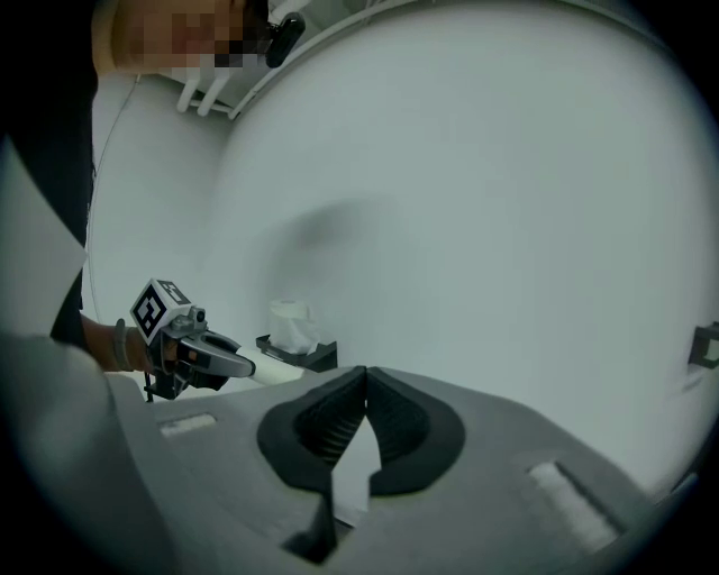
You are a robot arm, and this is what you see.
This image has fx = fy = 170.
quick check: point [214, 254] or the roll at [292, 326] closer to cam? The roll at [292, 326] is closest.
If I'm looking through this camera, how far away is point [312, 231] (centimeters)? Around 40.9 centimeters.
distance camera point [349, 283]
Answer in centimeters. Its depth is about 35.8 centimeters.
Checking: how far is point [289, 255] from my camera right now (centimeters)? The depth is 45.0 centimeters.
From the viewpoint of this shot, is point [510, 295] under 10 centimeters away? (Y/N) N.
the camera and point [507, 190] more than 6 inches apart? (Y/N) Y.
